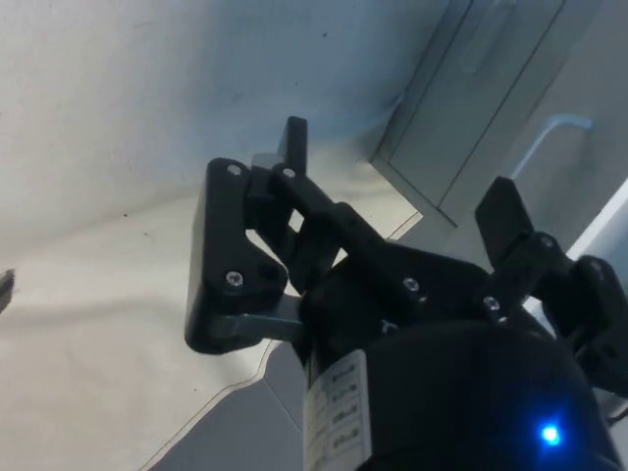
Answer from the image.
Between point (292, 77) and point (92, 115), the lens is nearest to point (92, 115).
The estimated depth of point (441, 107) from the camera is 56.6 centimetres.
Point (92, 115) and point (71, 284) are 16.2 centimetres apart.
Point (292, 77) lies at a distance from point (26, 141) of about 20.7 centimetres.
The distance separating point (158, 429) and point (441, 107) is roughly 53.2 centimetres.
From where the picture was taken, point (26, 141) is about 38.8 centimetres away.
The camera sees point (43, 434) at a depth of 62.8 centimetres.
